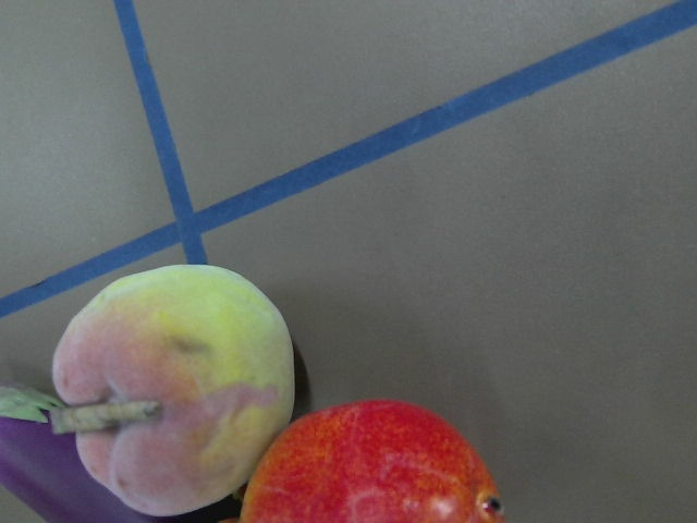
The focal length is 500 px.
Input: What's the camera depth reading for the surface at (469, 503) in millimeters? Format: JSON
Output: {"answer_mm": 133}
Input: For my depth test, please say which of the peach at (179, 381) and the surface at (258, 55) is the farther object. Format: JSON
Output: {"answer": "surface at (258, 55)"}
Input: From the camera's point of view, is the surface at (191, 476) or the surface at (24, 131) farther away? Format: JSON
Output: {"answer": "surface at (24, 131)"}
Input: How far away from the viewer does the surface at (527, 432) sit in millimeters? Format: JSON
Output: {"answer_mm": 177}
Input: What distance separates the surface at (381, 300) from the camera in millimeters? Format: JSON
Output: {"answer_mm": 195}
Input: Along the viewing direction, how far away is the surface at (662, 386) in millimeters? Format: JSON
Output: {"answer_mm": 164}
